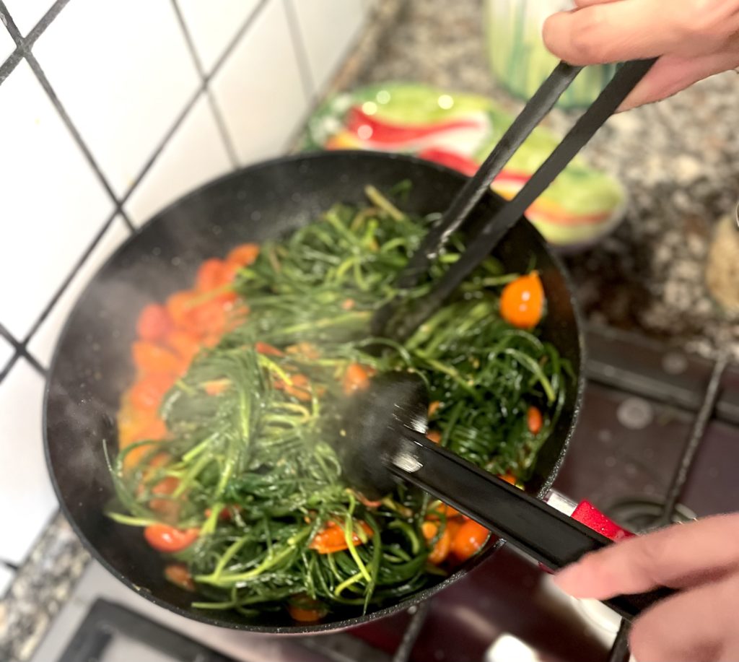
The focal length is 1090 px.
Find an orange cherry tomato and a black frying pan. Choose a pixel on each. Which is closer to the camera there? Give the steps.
Orange cherry tomato: at (337, 538), depth ~ 53.2 cm
Black frying pan: at (171, 270), depth ~ 62.7 cm
Comparison: 53.2 < 62.7
Answer: orange cherry tomato
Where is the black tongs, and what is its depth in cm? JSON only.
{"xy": [517, 205], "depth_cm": 51.1}
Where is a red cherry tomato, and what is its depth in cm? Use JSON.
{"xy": [169, 538], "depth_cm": 54.7}
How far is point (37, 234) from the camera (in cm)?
54.0
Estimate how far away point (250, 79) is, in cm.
67.4
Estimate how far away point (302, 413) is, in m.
0.559
